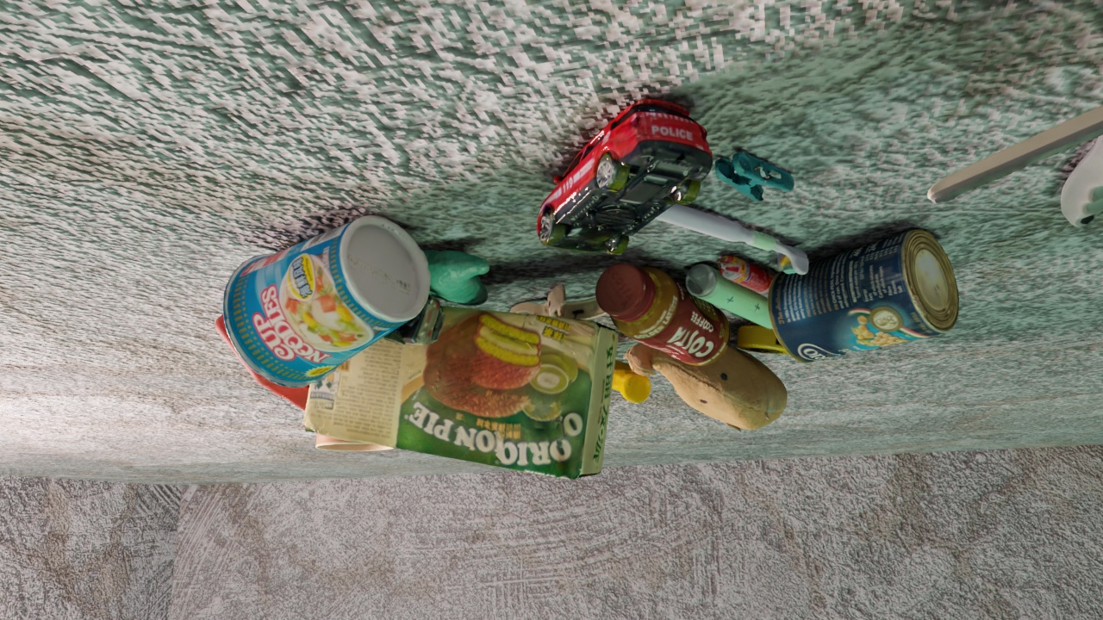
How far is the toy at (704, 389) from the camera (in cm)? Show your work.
Endpoints: (635, 344), (775, 420)
Actual size ≈ 16.1 cm
Apparent size = √((775 − 635)² + (420 − 344)²) = 159 px
Focal length ≈ 790 px
Depth = focal length × actual size ÷ apparent size = 790 × 16.1 ÷ 159 = 80.0 cm
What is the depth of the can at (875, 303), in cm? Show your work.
Endpoints: (775, 331), (954, 272)
Actual size ≈ 13.7 cm
Apparent size = √((954 − 775)² + (331 − 272)²) = 188 px
Depth = focal length × actual size ÷ apparent size = 790 × 13.7 ÷ 188 = 57.6 cm
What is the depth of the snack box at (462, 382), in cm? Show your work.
Endpoints: (311, 386), (607, 428)
Actual size ≈ 23.3 cm
Apparent size = √((607 − 311)² + (428 − 386)²) = 299 px
Depth = focal length × actual size ÷ apparent size = 790 × 23.3 ÷ 299 = 61.6 cm
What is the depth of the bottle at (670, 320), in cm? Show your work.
Endpoints: (602, 273), (719, 355)
Actual size ≈ 11.6 cm
Apparent size = √((719 − 602)² + (355 − 273)²) = 143 px
Depth = focal length × actual size ÷ apparent size = 790 × 11.6 ÷ 143 = 64.1 cm
